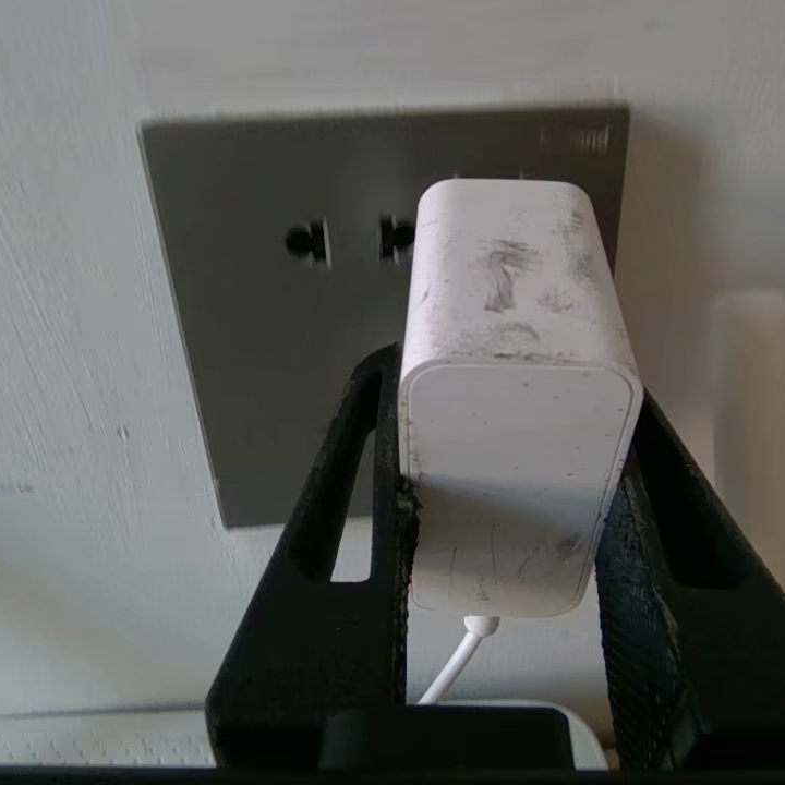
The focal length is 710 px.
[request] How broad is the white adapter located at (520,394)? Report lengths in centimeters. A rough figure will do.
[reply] I'd say 3 centimeters.
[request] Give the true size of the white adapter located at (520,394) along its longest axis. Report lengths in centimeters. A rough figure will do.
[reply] Somewhere around 7 centimeters.
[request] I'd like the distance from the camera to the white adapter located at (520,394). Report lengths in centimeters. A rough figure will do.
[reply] I'd estimate 9 centimeters.
